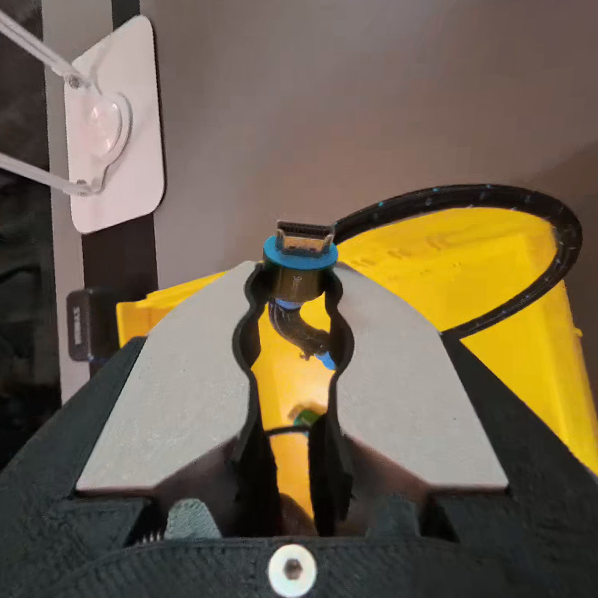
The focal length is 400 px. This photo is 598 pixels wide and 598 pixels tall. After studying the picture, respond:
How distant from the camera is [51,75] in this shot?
53.6 centimetres

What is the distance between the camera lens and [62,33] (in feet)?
1.73

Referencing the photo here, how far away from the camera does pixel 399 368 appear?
0.09 metres

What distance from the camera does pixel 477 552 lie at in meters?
0.05

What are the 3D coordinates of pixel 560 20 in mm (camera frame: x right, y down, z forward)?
(166, -179, 255)

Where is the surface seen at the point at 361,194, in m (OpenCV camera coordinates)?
(0.050, -0.084, 0.320)

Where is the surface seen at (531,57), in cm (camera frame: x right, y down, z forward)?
(15.3, -16.0, 26.3)

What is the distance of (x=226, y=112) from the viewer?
0.39m

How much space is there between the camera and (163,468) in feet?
0.21

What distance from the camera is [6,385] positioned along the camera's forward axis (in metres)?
1.96

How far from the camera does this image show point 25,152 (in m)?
1.88

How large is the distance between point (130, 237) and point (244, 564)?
460 mm

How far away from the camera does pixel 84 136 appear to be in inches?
19.19
